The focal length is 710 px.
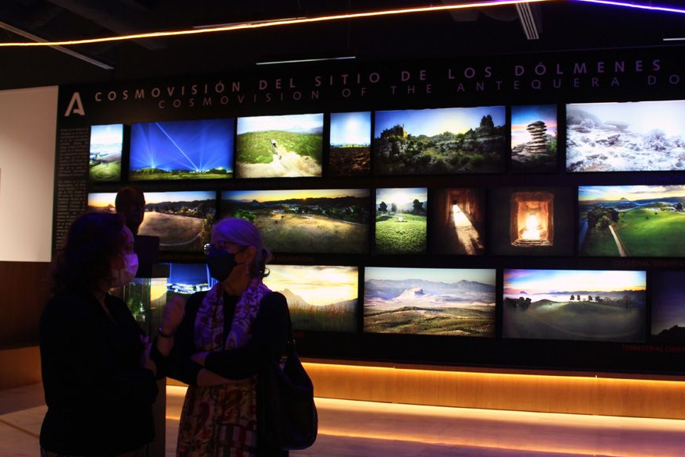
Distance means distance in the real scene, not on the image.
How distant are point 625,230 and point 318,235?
3.15 metres

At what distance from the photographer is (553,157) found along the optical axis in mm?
6981

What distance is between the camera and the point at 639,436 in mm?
5977

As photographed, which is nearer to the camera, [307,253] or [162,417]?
[162,417]

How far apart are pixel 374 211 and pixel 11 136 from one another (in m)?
4.98

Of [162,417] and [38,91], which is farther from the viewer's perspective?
[38,91]

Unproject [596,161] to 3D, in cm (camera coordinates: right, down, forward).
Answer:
(249, -65, 684)

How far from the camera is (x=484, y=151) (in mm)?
7212

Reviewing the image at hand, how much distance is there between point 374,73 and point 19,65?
4.79 m

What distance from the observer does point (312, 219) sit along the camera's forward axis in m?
7.77

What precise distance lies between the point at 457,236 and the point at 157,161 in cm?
369

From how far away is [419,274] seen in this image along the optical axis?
7360mm

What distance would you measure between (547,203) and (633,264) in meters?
1.01

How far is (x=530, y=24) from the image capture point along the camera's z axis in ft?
21.5

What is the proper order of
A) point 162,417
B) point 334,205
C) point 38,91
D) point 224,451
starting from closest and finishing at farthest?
point 224,451 < point 162,417 < point 334,205 < point 38,91

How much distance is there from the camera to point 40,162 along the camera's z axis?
916cm

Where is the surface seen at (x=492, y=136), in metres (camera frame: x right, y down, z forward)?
(1.53, -0.94, 7.19)

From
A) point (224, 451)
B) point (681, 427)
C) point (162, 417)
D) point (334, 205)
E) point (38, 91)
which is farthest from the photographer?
point (38, 91)

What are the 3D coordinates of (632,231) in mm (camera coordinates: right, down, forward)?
(2792, 25, 6702)

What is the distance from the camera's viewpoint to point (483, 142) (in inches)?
284

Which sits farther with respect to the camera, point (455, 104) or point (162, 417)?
point (455, 104)

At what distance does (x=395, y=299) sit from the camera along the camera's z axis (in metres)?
7.44

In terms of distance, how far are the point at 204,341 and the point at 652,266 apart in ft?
17.6
